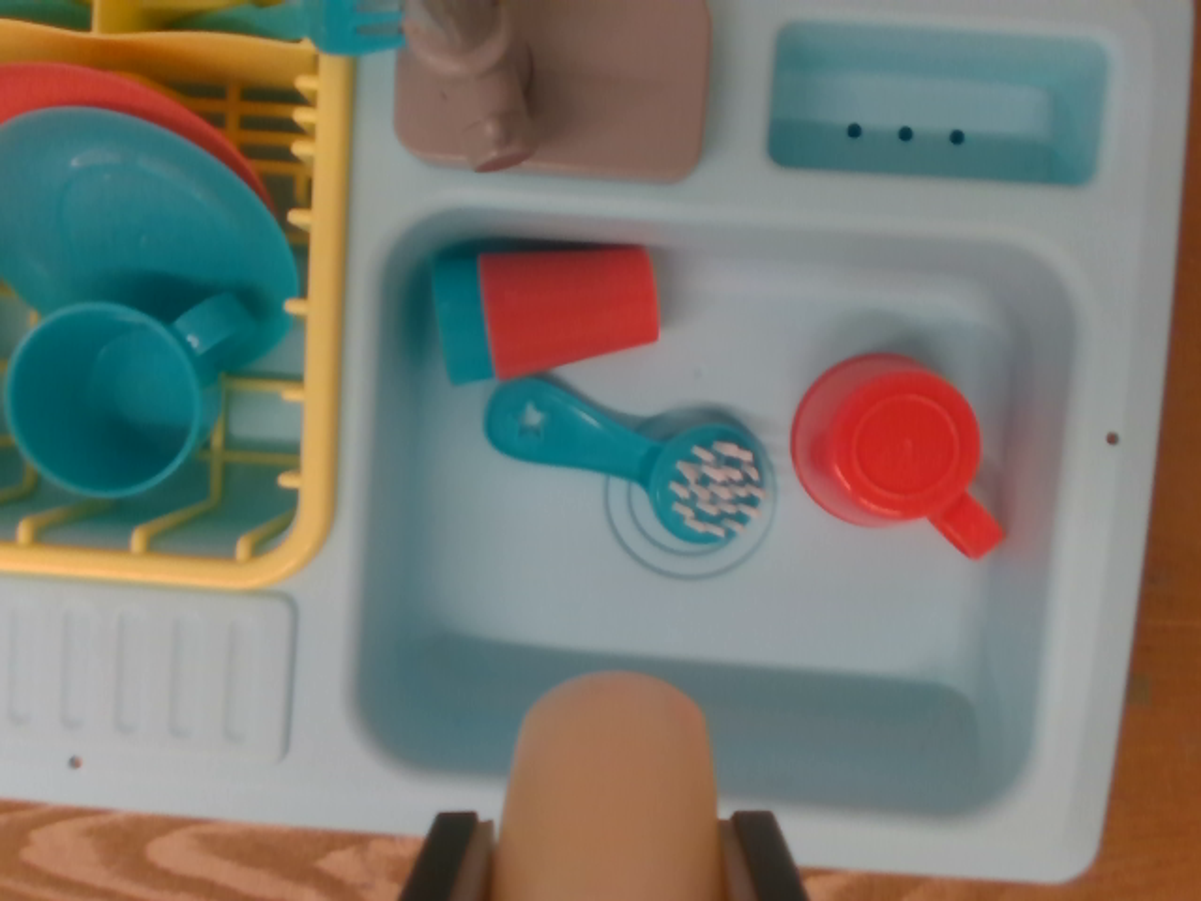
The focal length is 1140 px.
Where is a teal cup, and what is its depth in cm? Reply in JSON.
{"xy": [109, 393], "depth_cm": 38.0}
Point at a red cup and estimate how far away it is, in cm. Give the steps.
Location: (886, 436)
Opposite edges: (796, 416), (976, 469)
Size in pixels = √((976 - 796)² + (469 - 416)²) = 188 px
Real size ≈ 6.2 cm
Depth = focal length · real size / size in pixels = 1140 · 6.2 / 188 = 37.6 cm
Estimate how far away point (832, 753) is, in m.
0.38
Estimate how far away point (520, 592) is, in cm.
39.6
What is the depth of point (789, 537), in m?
0.39
